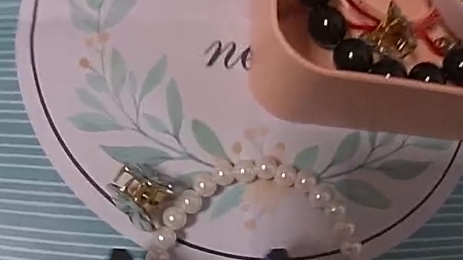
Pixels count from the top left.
Operator: Ignore everything else; how wide is the small charm located at [144, 195] (centimetres)? Leave out the unit.
Robot: 2.2
Operator: What's the range from the camera to the small charm located at [144, 195] (centimetres)? Leave out the unit.
Robot: 13.9
